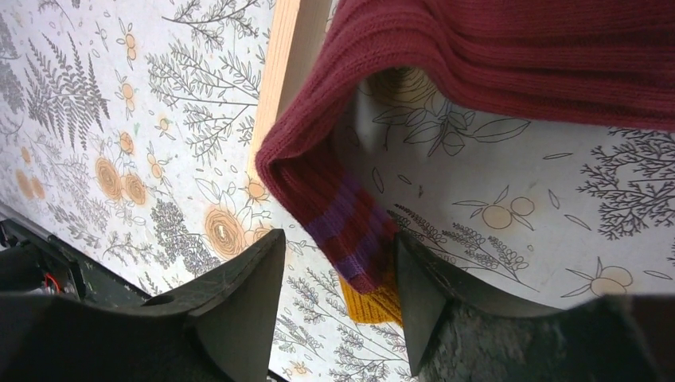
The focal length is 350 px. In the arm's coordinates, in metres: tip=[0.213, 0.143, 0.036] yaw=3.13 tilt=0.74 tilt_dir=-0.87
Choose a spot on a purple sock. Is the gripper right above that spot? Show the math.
Purple sock: at (350, 231)
Spot straight below the gripper: (338, 237)
Error right in the image ~ 0.009 m
Error up in the image ~ 0.007 m
Image right, in the arm's axes = (cos(yaw), sin(yaw)) = (cos(3.13), sin(3.13)) = (-1.000, 0.012)
Image up, in the arm's axes = (-sin(yaw), cos(yaw)) = (-0.012, -1.000)
Move = error right * image right + error up * image up = 0.009 * (-1.000, 0.012) + 0.007 * (-0.012, -1.000) = (-0.009, -0.007) m
Goal = tip + move = (0.213, 0.143) + (-0.009, -0.007) = (0.204, 0.136) m
Distance to move = sqrt((-0.009)**2 + (-0.007)**2) = 0.011 m
Lined up (within 0.02 m)? 0.011 < 0.02, so yes
